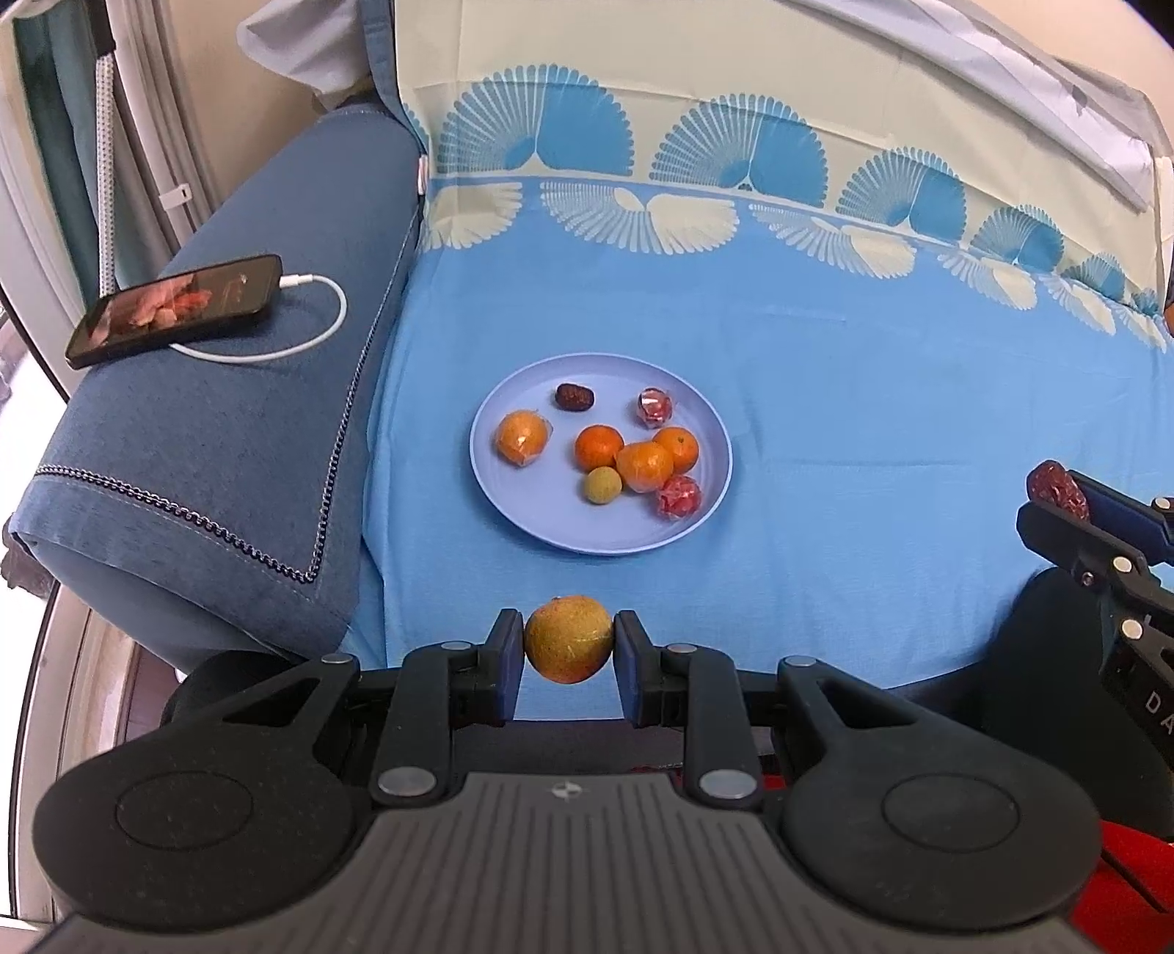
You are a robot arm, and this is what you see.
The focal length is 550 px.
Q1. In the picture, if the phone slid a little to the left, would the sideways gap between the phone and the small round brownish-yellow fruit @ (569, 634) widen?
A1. Yes

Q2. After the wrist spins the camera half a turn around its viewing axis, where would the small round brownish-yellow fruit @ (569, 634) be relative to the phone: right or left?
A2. Left

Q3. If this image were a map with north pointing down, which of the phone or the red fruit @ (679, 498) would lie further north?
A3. The red fruit

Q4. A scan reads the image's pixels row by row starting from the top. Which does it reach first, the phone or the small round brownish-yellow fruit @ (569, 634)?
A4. The phone

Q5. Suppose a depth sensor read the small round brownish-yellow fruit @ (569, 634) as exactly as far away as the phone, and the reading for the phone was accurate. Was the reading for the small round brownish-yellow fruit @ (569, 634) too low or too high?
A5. Too high

